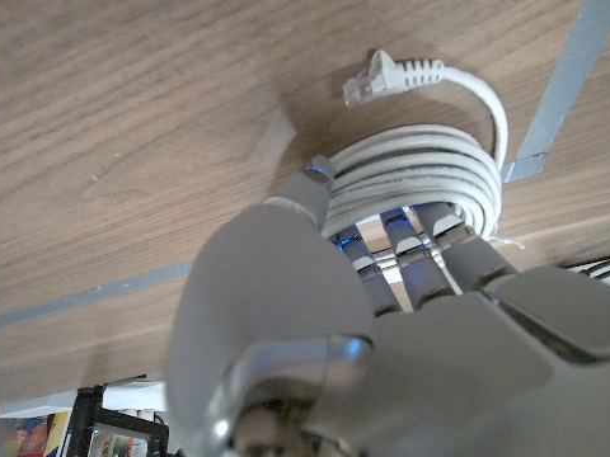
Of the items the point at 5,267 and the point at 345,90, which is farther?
the point at 5,267

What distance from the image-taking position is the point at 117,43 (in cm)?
10.7

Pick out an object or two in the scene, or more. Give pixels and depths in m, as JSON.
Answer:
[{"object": "coil", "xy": [421, 188], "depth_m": 0.129}]

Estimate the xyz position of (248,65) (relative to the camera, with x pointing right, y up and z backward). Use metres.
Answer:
(-0.022, 0.060, -0.116)

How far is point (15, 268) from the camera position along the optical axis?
0.675ft

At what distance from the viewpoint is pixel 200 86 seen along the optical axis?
0.121m

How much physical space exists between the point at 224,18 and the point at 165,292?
0.223m

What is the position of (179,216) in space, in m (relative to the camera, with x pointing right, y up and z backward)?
(-0.079, 0.007, -0.181)

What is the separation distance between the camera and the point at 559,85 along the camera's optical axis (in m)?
0.137

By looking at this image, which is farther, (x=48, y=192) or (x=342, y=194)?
(x=48, y=192)

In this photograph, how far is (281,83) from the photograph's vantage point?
0.123 meters

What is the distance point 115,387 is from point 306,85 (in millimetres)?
795

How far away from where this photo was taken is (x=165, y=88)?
12.0cm

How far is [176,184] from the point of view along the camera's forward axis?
0.161m

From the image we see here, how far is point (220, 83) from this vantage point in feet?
0.396

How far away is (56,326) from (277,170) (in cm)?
30.1

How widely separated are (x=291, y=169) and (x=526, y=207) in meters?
0.189
